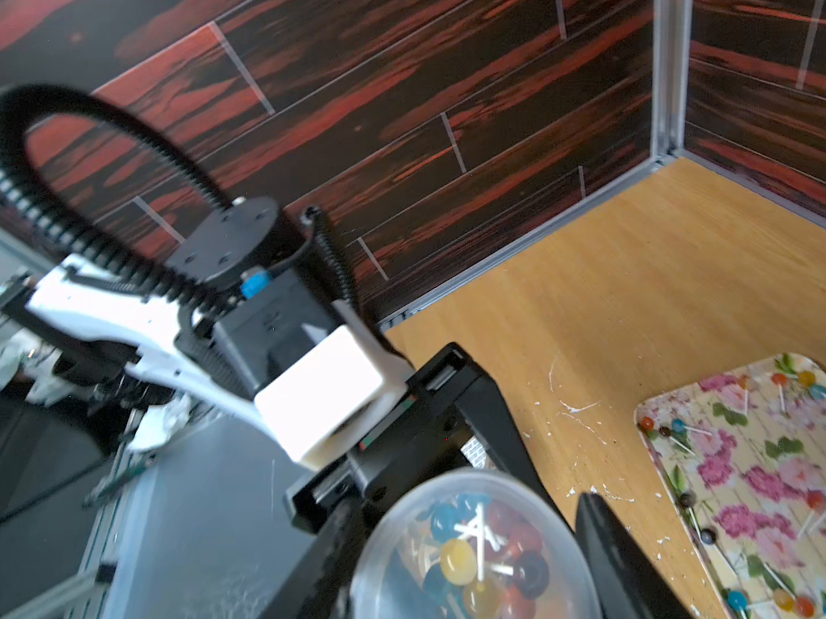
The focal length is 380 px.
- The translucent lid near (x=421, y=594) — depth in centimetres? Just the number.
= 7.4
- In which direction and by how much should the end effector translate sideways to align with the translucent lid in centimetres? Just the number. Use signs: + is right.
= -0.8
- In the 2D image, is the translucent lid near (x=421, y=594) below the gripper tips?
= yes
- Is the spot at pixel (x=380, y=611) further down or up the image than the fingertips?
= down
